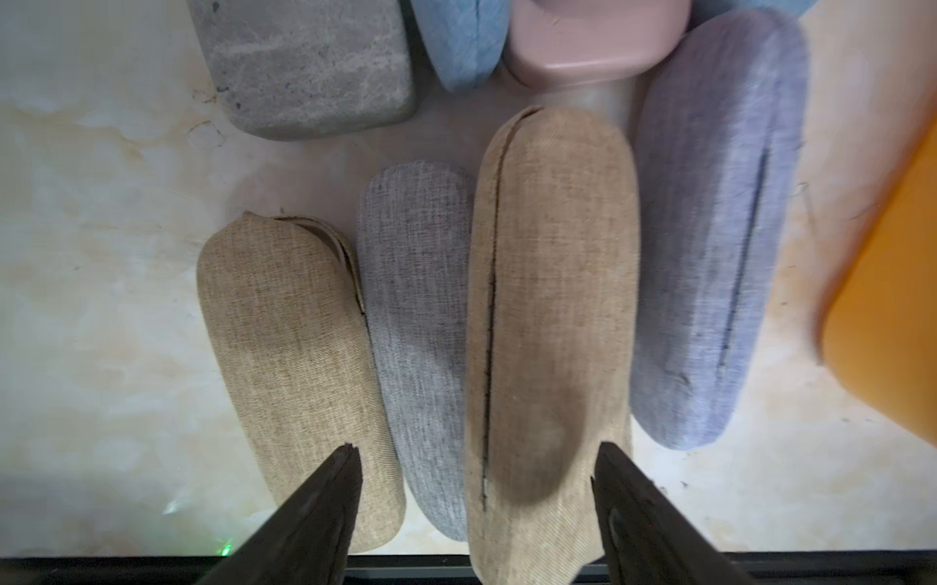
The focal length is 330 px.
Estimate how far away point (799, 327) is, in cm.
18.2
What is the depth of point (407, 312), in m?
0.12
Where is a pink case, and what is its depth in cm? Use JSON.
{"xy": [574, 41], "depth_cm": 11.1}
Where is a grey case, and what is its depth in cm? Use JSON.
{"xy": [307, 62], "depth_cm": 10.3}
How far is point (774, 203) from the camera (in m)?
0.10
